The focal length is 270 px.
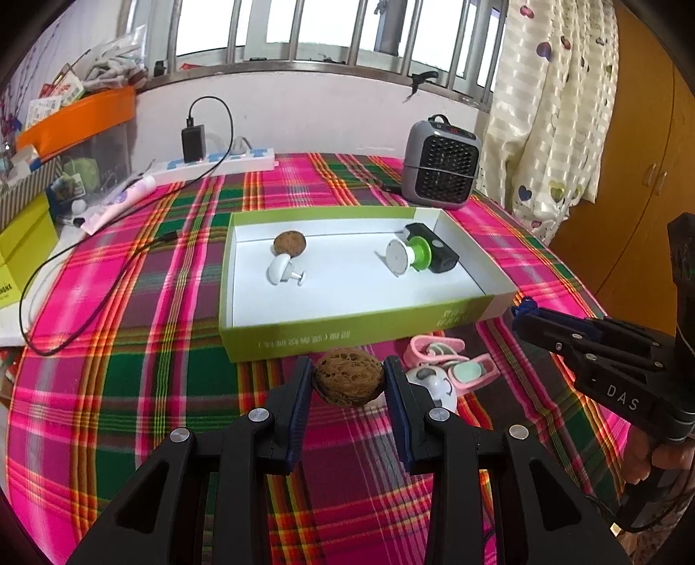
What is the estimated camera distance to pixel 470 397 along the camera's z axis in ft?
0.545

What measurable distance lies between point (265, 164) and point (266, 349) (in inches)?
14.68

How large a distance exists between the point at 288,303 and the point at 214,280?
0.073 meters

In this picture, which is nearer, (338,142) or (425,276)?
(425,276)

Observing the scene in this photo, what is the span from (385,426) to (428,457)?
0.297 feet

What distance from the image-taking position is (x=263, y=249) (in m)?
0.251

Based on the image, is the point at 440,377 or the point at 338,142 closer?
the point at 440,377

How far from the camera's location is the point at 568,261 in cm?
80.4

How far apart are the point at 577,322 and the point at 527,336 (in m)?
0.043

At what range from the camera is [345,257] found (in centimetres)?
25.6

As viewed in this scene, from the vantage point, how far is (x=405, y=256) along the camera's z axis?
0.229 m

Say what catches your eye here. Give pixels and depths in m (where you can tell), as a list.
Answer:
- brown walnut (349,376): 0.106 m
- white knob (280,270): 0.206 m
- black charger (193,143): 0.354 m
- orange bin (74,122)
- green box (348,335): 0.171 m

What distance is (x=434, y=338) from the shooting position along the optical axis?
180mm

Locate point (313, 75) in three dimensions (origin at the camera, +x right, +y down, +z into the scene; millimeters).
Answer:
(-74, -482, 439)

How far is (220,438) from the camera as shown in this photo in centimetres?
6.7

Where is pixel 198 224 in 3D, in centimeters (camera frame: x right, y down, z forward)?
(-17.5, -8.3, 27.3)

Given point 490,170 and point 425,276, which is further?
point 490,170

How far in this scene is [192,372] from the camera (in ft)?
0.500
